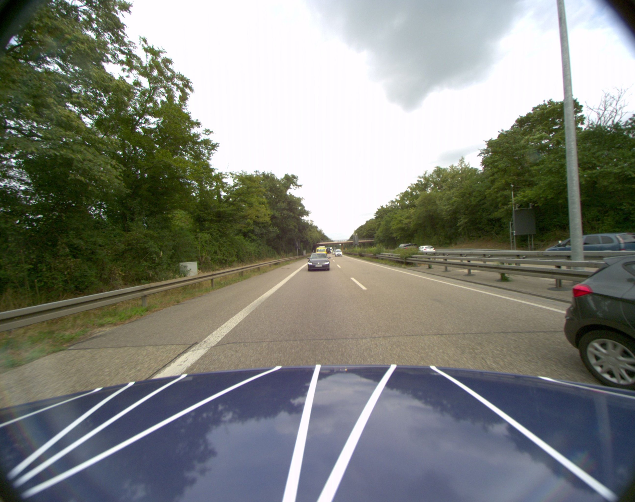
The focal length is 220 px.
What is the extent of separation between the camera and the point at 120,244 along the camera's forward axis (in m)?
9.53

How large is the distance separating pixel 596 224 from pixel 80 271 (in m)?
34.8

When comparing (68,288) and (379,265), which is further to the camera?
(379,265)

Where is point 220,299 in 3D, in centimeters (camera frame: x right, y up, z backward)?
(-358, -165, -809)

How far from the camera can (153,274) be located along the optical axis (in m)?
11.2

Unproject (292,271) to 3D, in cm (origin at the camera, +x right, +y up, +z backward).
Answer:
(-219, -152, -1843)

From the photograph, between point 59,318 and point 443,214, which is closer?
point 59,318

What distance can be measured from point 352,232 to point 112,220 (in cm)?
4823

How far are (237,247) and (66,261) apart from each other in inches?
625

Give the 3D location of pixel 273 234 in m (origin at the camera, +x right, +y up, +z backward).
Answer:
(-7.48, 3.10, -36.36)

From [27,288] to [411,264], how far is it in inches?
705

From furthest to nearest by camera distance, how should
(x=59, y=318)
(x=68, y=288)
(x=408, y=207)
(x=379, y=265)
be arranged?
(x=408, y=207), (x=379, y=265), (x=68, y=288), (x=59, y=318)

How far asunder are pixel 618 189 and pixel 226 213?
111ft

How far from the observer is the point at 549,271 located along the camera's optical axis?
9.64ft

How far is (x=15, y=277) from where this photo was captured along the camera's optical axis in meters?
5.98

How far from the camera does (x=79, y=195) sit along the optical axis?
7498mm

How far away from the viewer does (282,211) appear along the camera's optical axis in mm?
35641

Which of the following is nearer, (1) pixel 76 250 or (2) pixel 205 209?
(1) pixel 76 250

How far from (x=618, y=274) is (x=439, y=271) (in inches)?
371

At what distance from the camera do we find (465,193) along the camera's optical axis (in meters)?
34.7

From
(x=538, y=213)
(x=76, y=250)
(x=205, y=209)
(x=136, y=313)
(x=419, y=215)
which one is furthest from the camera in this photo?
(x=419, y=215)

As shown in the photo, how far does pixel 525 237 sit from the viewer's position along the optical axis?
2700 centimetres

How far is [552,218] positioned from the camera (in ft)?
79.9
